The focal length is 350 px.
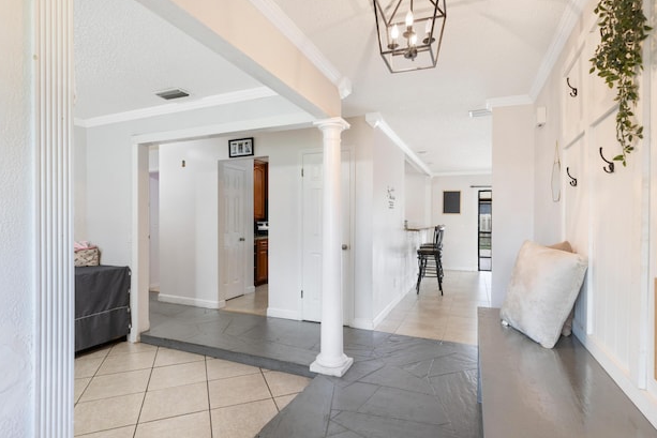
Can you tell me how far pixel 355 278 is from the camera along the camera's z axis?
3.80 m

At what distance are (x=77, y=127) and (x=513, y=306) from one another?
4486 mm

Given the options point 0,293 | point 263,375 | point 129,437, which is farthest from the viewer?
point 263,375

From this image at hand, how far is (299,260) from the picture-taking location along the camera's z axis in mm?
4019

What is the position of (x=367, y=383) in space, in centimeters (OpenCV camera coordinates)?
(28, 120, 253)

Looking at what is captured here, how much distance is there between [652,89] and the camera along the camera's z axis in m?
1.03

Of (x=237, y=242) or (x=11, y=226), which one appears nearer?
(x=11, y=226)

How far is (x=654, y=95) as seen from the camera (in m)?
1.02

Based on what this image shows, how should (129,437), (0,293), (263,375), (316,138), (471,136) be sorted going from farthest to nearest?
1. (471,136)
2. (316,138)
3. (263,375)
4. (129,437)
5. (0,293)

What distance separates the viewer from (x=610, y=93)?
132 cm

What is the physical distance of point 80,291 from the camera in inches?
126

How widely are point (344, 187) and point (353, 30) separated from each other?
75.5 inches

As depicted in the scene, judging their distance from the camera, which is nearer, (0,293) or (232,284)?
(0,293)

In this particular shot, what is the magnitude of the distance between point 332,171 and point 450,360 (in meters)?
1.86

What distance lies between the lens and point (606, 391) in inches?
49.2

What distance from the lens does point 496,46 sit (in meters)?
2.25

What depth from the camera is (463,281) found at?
6.80m

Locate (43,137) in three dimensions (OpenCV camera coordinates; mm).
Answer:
(-676, -193, 837)

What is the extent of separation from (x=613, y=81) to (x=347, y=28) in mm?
1374

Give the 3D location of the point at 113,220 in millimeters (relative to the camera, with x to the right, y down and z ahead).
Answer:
(-2303, 12, 3760)

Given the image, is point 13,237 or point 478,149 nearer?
point 13,237

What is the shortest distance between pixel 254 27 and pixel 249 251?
12.9 ft

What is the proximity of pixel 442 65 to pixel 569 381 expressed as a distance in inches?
82.7
